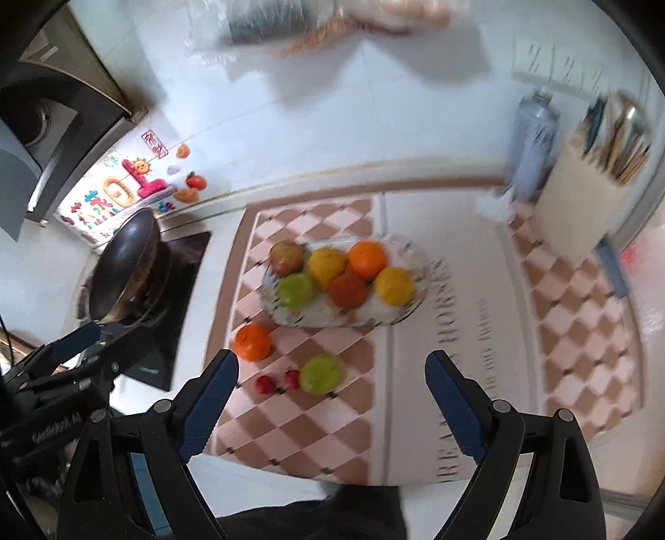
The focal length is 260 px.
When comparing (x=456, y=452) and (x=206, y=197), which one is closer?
(x=456, y=452)

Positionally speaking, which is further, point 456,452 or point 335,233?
point 335,233

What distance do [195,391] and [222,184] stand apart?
0.591m

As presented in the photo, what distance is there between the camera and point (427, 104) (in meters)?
0.350

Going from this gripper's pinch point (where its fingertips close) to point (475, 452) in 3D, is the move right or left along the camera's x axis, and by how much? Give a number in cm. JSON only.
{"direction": "right", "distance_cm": 4.1}

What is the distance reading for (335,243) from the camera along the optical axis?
0.446 m

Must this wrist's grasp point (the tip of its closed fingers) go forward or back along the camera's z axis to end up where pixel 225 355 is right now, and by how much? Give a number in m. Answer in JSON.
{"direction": "back", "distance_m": 0.031}

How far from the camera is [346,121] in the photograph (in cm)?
40.6

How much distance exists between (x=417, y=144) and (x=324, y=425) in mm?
524

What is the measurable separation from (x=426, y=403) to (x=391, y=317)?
5.37 inches

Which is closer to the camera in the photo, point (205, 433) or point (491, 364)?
point (205, 433)

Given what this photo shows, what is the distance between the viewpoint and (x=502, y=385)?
0.941 feet

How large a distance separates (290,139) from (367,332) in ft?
1.271

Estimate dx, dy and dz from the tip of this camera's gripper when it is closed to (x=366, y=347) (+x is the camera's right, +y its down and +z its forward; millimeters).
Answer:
(53, 61, 243)

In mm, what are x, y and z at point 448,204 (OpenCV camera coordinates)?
(233, -153, 453)

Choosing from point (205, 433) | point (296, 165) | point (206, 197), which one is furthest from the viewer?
point (206, 197)

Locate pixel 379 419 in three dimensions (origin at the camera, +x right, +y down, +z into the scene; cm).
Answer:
(6.8, 19.1, 31.7)

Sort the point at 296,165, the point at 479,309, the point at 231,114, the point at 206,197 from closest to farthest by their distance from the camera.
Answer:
1. the point at 479,309
2. the point at 231,114
3. the point at 296,165
4. the point at 206,197

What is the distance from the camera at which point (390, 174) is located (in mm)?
499

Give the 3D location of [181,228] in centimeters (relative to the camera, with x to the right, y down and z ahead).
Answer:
(-44.3, -16.0, 65.7)

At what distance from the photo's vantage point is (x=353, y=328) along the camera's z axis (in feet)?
1.284

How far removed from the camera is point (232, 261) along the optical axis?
0.526 metres

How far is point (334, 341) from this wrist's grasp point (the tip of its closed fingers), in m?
0.267

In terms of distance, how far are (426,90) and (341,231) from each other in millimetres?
315

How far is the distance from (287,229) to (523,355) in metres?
0.498

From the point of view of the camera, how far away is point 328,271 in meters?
0.386

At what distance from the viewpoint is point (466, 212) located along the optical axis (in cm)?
43.5
